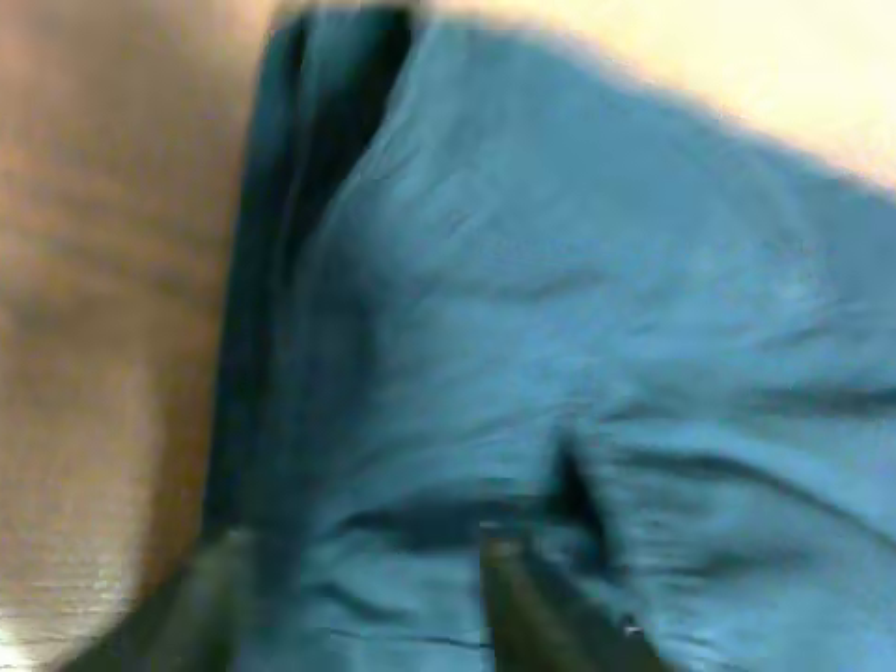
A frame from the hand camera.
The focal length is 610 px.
To center the gripper on the navy cloth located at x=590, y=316, go left or right?
[1] right [2] left
Answer: 1
Estimate the distance from the camera to the navy cloth.
[1] 8.5 inches [2] 4.8 inches
Answer: 1
